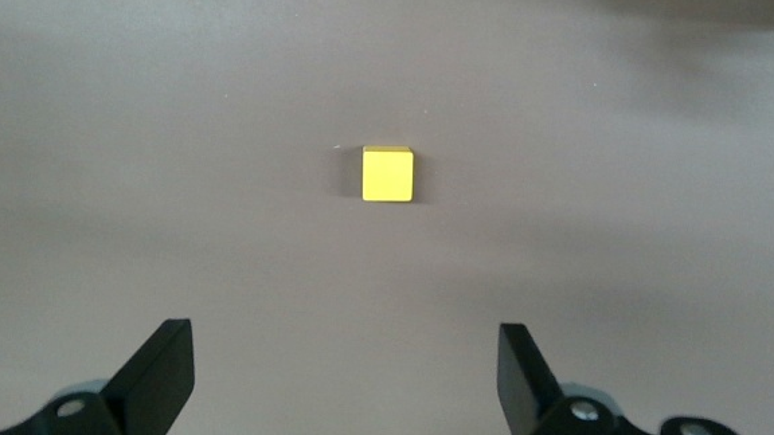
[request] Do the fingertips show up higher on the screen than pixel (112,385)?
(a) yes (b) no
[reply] a
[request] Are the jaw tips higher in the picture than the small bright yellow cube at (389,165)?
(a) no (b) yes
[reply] a
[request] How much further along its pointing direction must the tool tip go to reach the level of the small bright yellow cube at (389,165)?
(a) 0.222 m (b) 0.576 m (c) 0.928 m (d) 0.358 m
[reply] d
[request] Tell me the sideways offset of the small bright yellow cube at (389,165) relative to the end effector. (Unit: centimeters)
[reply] Right 1.8 cm
